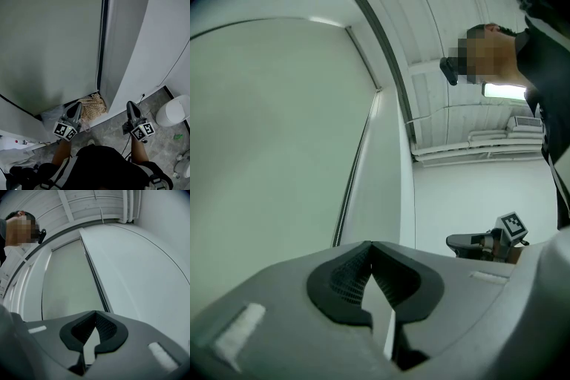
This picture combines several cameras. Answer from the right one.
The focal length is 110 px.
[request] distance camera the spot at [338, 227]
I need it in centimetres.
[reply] 40.0 cm
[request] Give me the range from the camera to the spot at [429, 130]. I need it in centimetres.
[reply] 168.0 cm
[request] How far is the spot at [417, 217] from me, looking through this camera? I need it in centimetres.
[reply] 174.1 cm
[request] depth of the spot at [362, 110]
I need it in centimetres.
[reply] 63.4 cm
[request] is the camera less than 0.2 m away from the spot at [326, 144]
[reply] no
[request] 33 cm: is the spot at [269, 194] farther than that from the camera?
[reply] no
